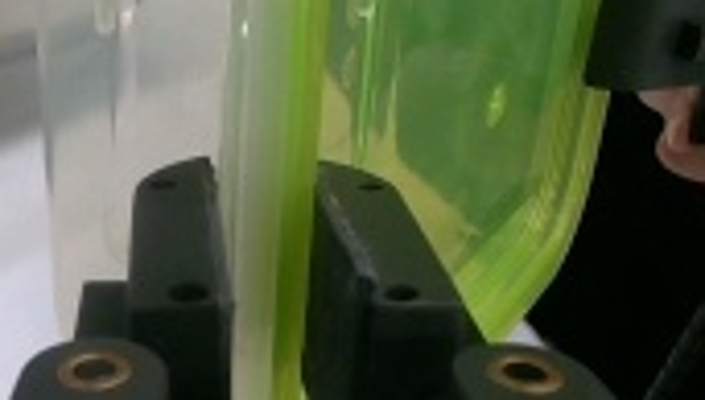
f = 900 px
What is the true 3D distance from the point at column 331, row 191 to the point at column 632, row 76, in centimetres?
Straight line: 15.4 cm.
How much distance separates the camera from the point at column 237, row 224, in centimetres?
I'd say 10.5 cm.
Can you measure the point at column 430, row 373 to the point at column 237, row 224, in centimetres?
Somewhere around 3.2 cm.
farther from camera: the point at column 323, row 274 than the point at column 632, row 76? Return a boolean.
False
